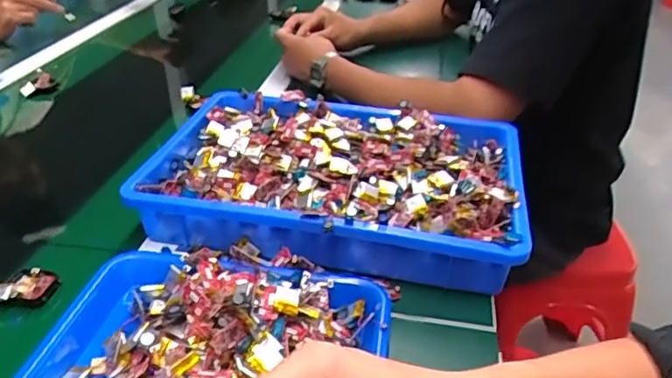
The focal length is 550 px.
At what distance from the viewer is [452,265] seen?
1.564 feet

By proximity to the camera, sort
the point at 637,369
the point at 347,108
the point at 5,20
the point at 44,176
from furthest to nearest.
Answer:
the point at 44,176 → the point at 5,20 → the point at 347,108 → the point at 637,369

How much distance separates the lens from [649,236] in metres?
1.81

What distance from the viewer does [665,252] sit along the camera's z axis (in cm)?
181.8

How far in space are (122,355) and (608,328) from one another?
0.91 m

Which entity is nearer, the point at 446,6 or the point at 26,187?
the point at 446,6

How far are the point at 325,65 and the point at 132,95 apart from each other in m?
0.72

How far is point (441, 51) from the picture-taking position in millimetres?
1031

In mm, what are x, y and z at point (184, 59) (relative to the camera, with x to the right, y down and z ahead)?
(-348, -296, 1271)

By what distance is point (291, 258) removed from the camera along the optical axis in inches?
18.83

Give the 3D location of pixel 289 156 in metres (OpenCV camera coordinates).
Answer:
(-0.051, -0.036, 0.602)

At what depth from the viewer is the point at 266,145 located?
60.8cm

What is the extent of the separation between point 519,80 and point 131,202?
44.5 centimetres

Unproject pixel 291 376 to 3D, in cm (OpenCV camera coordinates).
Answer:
(-1.9, 8.2, 24.1)

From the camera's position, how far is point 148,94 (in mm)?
1358

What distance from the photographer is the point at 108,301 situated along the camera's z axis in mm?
479

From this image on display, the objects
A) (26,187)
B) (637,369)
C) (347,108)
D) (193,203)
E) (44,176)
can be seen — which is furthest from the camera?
(44,176)

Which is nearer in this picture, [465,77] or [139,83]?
[465,77]

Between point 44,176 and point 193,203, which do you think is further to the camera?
point 44,176

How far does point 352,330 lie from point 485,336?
112mm

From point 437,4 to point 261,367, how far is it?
79.8 cm

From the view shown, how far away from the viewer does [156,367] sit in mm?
390

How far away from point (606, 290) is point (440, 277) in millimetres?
644
